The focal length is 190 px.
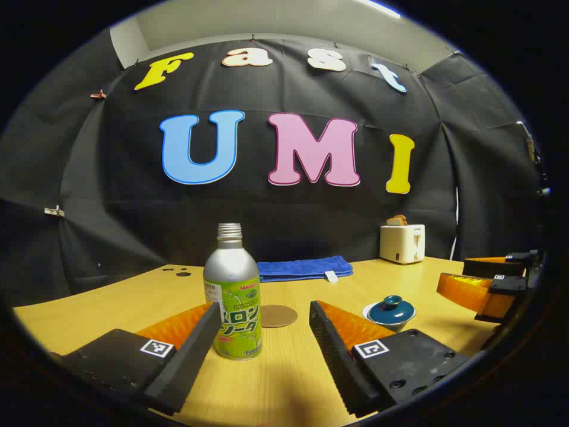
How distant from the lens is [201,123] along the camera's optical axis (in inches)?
18.87

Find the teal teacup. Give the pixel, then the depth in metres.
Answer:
[388, 312], 0.154 metres

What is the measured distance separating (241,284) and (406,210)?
2.549 ft

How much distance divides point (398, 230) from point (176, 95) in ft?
3.015

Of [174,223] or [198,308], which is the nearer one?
[198,308]

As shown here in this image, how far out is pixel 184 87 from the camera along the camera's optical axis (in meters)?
0.458

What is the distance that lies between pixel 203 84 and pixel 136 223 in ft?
1.946

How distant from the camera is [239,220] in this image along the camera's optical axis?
21.57 inches

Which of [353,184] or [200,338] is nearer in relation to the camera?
[200,338]

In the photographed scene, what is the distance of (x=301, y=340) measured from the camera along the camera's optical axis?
19.0 cm

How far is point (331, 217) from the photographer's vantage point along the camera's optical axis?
0.601m

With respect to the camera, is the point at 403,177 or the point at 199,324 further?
the point at 403,177

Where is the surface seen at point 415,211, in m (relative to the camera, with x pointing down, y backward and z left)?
(-0.013, -0.696, -0.581)

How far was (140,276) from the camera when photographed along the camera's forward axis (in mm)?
396

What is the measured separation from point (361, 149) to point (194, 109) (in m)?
0.566

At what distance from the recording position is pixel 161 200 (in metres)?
0.487

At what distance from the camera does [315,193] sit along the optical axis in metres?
0.570

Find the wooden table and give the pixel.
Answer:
(291,368)

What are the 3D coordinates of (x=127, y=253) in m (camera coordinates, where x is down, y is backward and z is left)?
(0.154, -0.464, 0.527)

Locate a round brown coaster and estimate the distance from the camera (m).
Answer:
(279,315), 0.266 m

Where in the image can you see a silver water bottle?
(233, 296)
